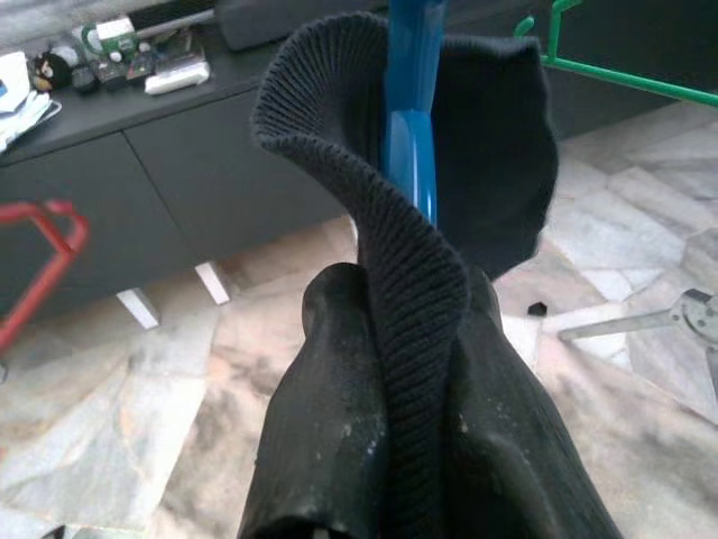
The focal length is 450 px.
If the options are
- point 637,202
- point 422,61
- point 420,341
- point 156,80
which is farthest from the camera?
point 637,202

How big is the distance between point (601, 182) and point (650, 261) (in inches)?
9.96

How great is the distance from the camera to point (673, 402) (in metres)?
0.69

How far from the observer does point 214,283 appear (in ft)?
3.12

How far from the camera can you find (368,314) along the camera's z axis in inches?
2.69

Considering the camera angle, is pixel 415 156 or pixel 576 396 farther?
pixel 576 396

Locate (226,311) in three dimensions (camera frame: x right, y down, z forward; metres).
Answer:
(-0.293, 0.082, 0.984)

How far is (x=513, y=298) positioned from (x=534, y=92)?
31.47 inches

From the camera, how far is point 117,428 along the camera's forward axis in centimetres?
83.0

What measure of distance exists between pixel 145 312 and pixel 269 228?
365 millimetres

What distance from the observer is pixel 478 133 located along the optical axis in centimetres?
12.4

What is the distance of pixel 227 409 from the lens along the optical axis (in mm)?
820

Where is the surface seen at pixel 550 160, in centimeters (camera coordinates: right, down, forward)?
(5.5, -3.3, 12.8)

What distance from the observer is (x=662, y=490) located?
60.8 cm

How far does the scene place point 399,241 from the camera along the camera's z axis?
0.06 metres

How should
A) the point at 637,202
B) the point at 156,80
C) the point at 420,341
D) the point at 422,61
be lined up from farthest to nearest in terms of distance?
the point at 637,202, the point at 156,80, the point at 422,61, the point at 420,341

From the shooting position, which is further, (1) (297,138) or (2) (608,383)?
(2) (608,383)

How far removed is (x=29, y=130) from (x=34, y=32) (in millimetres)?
265

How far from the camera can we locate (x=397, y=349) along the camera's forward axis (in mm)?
61

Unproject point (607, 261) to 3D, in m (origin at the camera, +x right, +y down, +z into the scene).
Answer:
(0.497, -0.027, 0.896)

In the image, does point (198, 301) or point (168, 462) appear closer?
point (168, 462)

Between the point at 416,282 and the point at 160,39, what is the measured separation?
903 mm
